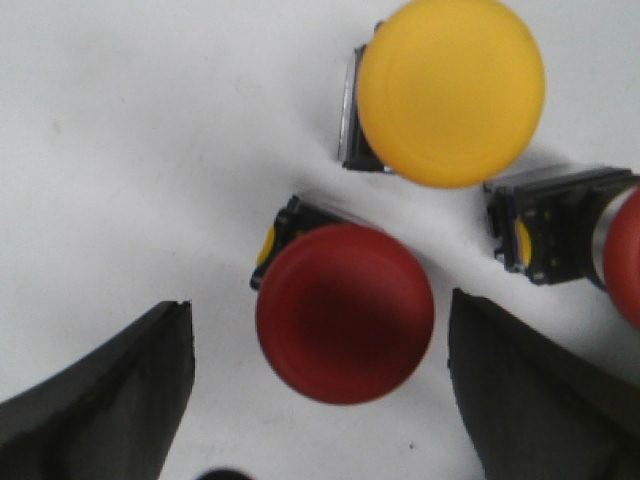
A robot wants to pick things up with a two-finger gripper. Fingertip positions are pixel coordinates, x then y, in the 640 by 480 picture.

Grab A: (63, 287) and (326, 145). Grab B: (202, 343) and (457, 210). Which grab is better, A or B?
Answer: B

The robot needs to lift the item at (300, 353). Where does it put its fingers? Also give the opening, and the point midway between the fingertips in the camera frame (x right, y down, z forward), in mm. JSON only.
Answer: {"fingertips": [[224, 321], [440, 241]], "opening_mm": 62, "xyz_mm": [3, 16, 132]}

